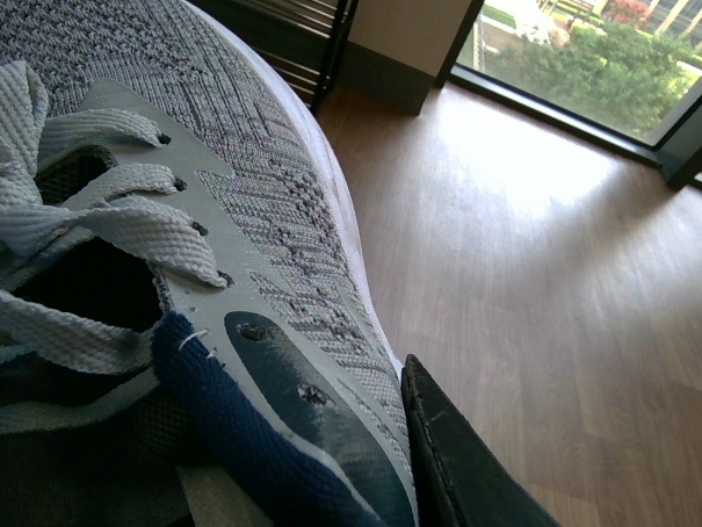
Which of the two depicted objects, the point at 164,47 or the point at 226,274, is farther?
the point at 164,47

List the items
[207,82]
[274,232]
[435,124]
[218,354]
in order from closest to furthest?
[218,354]
[274,232]
[207,82]
[435,124]

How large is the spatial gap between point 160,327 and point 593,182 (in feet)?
4.903

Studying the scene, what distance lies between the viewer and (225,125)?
11.4 cm

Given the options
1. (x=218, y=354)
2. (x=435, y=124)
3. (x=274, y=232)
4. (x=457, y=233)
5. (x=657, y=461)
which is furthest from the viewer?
(x=435, y=124)

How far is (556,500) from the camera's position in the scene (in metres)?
0.620

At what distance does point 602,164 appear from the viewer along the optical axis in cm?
146.3

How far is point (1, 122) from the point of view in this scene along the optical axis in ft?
0.285

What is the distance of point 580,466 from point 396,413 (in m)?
0.734

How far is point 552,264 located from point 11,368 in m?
1.025

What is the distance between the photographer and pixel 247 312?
0.234ft

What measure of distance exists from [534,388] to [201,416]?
76.4cm

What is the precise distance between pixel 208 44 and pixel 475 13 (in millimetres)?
1153

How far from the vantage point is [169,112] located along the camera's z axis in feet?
0.369

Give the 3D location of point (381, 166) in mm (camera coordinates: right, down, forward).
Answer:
(65, -209, 1002)

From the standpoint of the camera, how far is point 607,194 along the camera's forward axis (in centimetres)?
131.5

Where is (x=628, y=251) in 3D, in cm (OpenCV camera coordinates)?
(69.0, -3.0, 113.2)

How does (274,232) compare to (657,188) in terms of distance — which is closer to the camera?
(274,232)

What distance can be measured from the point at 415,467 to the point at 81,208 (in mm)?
71

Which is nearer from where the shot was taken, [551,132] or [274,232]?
[274,232]

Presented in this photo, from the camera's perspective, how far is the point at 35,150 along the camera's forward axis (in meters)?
0.089

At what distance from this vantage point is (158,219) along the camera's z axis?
73 mm

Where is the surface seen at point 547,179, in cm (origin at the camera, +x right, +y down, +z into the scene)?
(53.3, -22.9, 124.6)
